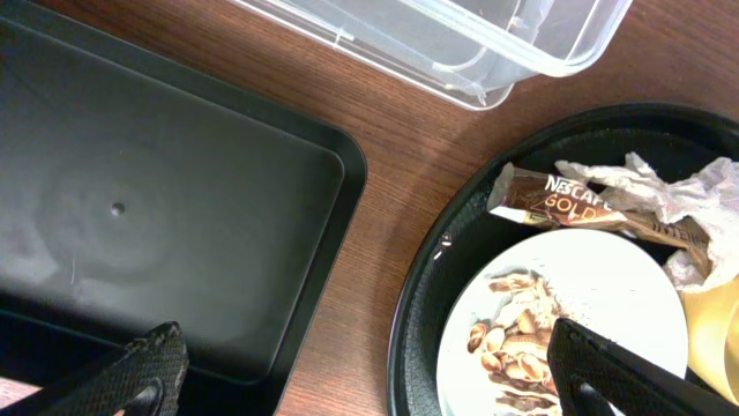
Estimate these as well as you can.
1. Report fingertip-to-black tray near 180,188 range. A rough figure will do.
The distance separating the black tray near 180,188 from the fingertips is 19 centimeters.
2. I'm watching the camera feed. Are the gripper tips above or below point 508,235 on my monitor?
In the picture, the gripper tips are below point 508,235.
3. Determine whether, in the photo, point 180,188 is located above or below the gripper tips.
Point 180,188 appears above the gripper tips in the photo.
